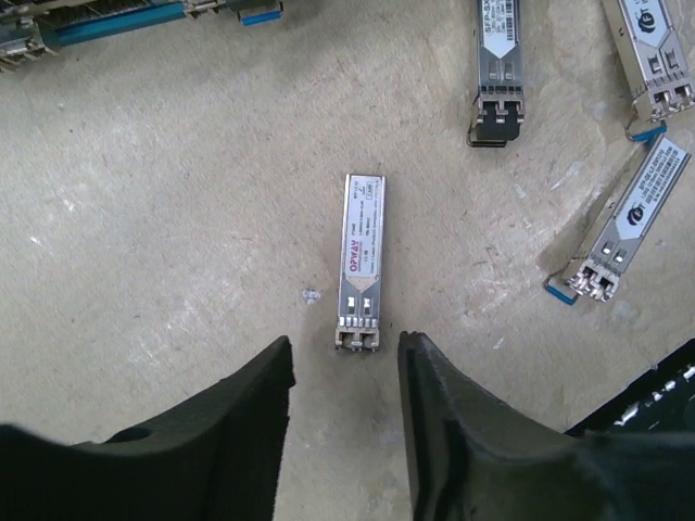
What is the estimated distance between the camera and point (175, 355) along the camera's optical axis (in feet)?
0.546

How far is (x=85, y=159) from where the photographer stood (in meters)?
0.159

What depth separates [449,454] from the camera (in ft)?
0.286

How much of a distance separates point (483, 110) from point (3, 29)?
0.134 meters

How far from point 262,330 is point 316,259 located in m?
0.031

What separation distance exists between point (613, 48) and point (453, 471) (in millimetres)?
140

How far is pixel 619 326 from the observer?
15.6 centimetres

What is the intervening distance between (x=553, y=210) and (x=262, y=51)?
0.108m

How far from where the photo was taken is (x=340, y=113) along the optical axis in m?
0.152

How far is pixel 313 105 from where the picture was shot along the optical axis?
15.2 centimetres

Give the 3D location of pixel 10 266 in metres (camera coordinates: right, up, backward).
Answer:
(-0.114, -0.002, -0.165)

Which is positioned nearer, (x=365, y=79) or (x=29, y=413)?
(x=365, y=79)

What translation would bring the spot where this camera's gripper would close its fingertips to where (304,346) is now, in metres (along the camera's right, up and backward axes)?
(-0.017, -0.004, -0.015)

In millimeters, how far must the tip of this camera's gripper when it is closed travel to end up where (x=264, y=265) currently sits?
40

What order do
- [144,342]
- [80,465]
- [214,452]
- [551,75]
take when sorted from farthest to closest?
1. [144,342]
2. [551,75]
3. [214,452]
4. [80,465]

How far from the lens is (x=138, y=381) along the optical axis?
0.169m

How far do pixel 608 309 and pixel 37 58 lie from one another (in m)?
0.196

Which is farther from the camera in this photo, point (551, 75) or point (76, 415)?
point (76, 415)

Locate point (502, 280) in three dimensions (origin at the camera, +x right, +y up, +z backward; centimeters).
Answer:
(5.3, -0.7, -15.6)

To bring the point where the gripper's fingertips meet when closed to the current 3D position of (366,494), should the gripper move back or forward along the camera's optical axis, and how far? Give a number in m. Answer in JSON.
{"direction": "forward", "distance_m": 0.021}

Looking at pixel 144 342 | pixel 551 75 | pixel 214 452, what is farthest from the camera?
pixel 144 342

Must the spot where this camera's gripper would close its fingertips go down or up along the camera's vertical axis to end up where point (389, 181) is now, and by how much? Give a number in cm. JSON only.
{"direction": "up", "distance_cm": 5.2}

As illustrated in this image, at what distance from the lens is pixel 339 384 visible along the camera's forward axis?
0.540 ft

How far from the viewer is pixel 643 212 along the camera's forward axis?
0.458 feet

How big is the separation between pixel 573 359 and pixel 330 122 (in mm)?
117

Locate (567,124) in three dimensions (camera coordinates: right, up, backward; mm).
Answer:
(72, 45, -148)
